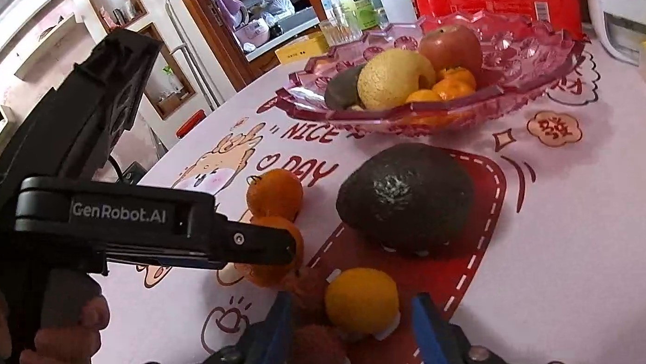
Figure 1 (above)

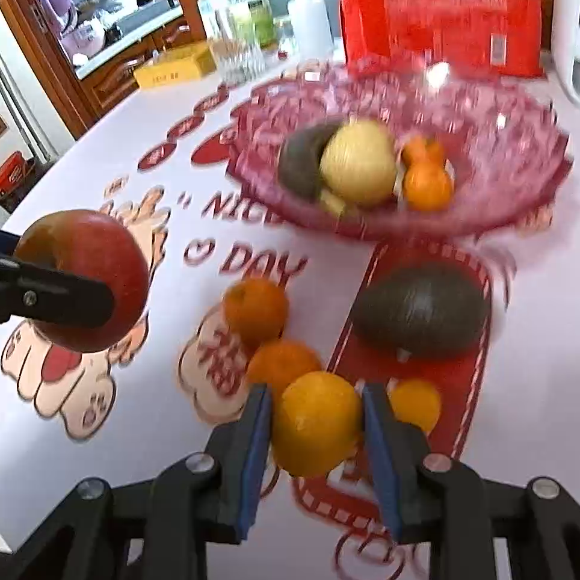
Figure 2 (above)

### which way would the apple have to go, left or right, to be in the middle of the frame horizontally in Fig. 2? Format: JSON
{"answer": "right"}

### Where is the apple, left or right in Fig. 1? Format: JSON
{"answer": "right"}

